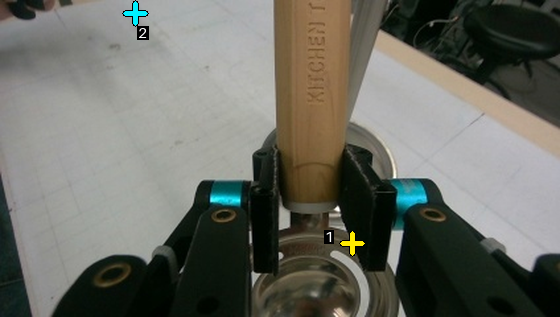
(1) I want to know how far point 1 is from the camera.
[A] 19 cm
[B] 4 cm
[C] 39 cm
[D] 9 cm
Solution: [D] 9 cm
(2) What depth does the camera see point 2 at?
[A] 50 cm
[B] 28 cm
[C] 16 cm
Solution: [A] 50 cm
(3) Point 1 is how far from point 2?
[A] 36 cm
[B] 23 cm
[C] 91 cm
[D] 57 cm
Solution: [D] 57 cm
